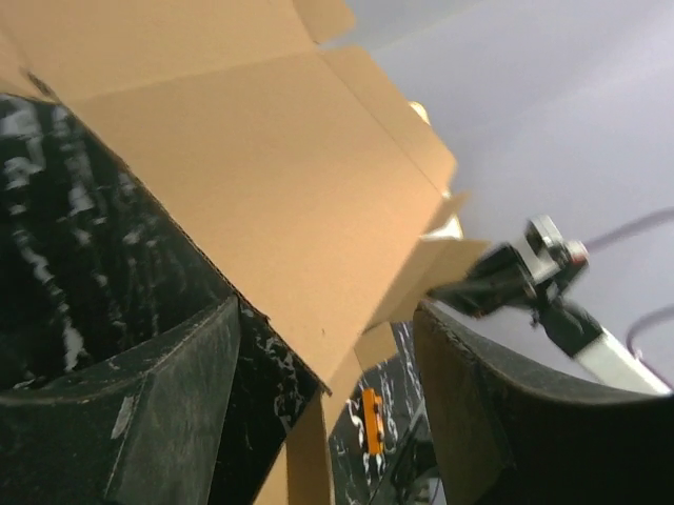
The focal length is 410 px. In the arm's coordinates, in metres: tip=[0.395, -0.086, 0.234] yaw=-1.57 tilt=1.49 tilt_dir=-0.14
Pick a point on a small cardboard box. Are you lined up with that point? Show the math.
Small cardboard box: at (300, 239)
Spot straight below the gripper: (14, 377)
Gap right in the image ≈ 0.054 m
Gap up in the image ≈ 0.076 m
Image right, in the arm's axes = (cos(yaw), sin(yaw)) = (cos(-1.57), sin(-1.57)) = (0.001, -1.000)
Image up, in the arm's axes = (-sin(yaw), cos(yaw)) = (1.000, 0.001)
Move = gap right · image right + gap up · image up = 0.054 · (0.001, -1.000) + 0.076 · (1.000, 0.001) = (0.076, -0.054) m
Target = tip + move = (0.395, -0.086) + (0.076, -0.054) = (0.471, -0.140) m
Distance to move = √(0.076² + (-0.054)²) = 0.093 m
Lined up (within 0.02 m)? 0.093 ≥ 0.02, so no
